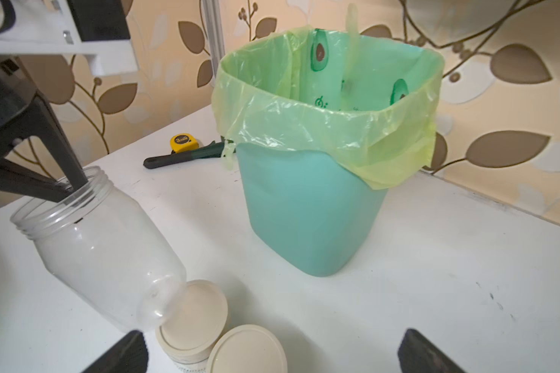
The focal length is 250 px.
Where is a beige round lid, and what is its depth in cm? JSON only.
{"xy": [247, 372], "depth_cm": 24.8}
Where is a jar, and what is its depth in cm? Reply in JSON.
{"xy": [98, 221], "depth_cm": 20.1}
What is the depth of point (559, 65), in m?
0.379
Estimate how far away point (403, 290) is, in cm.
37.6
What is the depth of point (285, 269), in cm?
40.5
